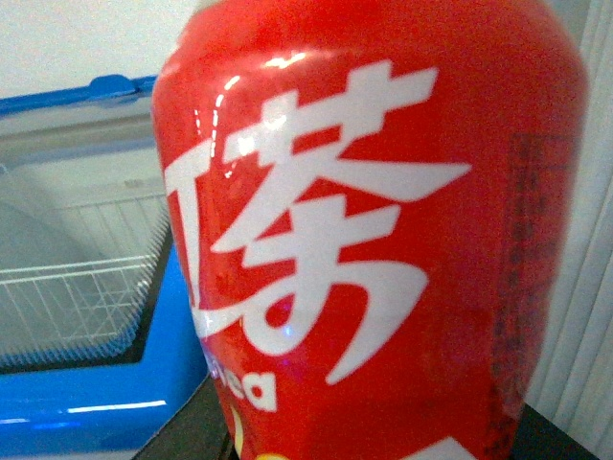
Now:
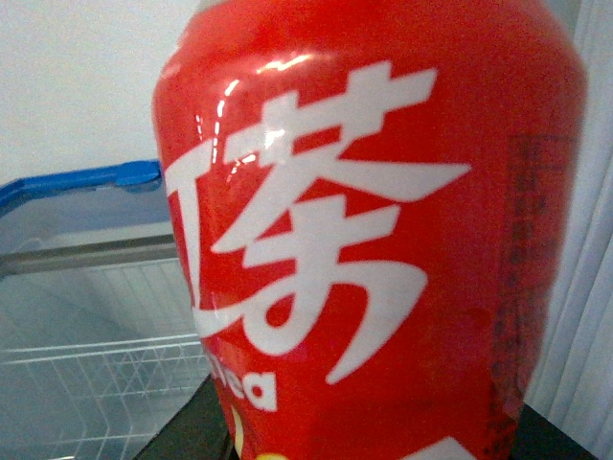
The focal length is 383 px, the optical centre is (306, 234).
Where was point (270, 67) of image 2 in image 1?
[270, 65]
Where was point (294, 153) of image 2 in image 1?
[294, 153]
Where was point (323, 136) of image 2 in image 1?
[323, 136]
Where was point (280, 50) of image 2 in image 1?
[279, 47]
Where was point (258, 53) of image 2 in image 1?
[257, 50]
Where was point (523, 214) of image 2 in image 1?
on the gripper
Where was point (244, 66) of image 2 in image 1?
[243, 64]
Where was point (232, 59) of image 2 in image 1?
[234, 58]
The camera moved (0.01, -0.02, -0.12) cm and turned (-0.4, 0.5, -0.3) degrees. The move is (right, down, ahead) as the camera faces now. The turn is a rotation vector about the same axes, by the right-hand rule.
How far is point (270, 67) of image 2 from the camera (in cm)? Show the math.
Same point in image 1: (270, 65)
Lens distortion: small
Without the rotation = (270, 65) rotated by (0.4, -0.5, 0.3) degrees = (267, 61)
Parallax in y = 61 - 67 = -6 px, too small to triangulate
Depth: about 5.3 cm
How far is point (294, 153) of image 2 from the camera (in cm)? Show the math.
Same point in image 1: (294, 153)
Lens distortion: small
Without the rotation = (294, 153) rotated by (0.4, -0.5, 0.3) degrees = (291, 150)
Parallax in x = 291 - 294 = -3 px, too small to triangulate
Depth: about 5.4 cm
